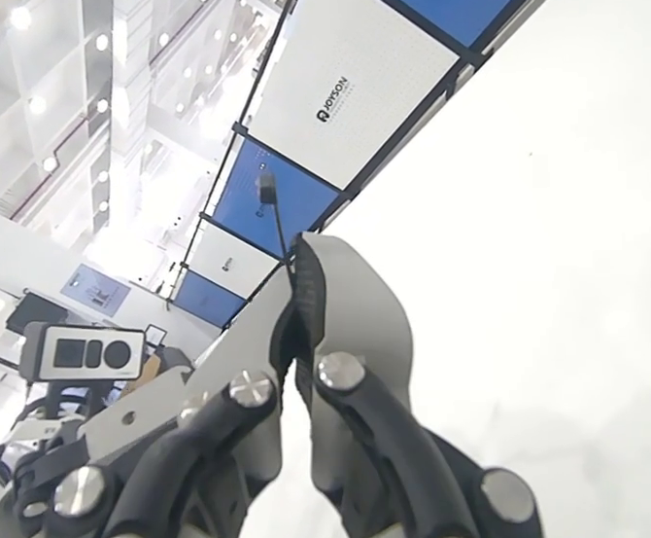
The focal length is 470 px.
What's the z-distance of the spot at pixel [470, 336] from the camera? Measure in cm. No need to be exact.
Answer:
26
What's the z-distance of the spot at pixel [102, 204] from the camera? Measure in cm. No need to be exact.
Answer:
771
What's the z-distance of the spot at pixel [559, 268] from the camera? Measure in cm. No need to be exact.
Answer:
22
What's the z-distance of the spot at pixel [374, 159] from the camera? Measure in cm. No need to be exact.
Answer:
316
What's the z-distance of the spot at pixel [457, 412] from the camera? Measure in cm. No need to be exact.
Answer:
24
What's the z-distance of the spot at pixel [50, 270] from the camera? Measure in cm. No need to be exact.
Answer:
555
